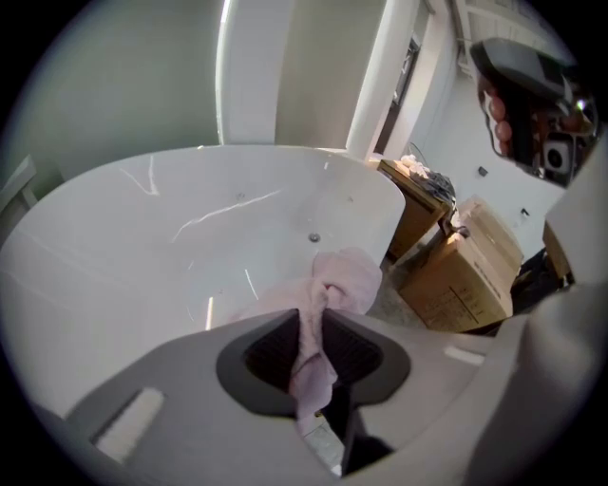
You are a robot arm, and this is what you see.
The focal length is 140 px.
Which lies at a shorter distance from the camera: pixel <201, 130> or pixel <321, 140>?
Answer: Pixel <201, 130>
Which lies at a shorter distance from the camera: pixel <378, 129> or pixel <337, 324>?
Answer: Pixel <337, 324>
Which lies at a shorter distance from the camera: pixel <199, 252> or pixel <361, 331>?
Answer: Pixel <361, 331>
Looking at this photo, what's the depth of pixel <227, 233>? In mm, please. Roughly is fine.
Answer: About 548 mm
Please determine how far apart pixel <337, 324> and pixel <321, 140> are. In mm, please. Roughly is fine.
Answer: About 1146 mm
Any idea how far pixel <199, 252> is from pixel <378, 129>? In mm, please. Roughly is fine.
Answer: About 1393 mm
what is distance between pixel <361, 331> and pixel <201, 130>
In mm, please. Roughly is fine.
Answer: About 833 mm
